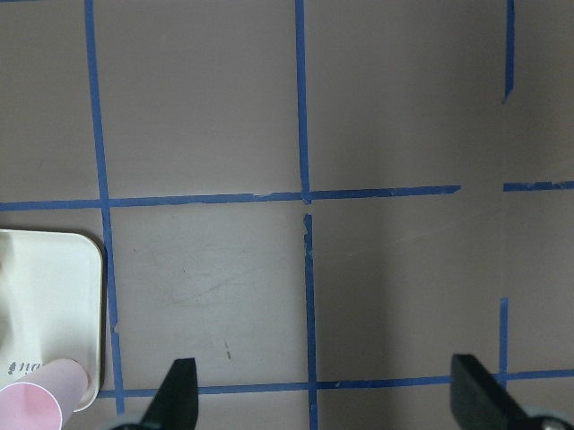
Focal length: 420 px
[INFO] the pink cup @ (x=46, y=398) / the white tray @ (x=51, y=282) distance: 0.132 meters.
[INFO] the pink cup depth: 0.481 meters.
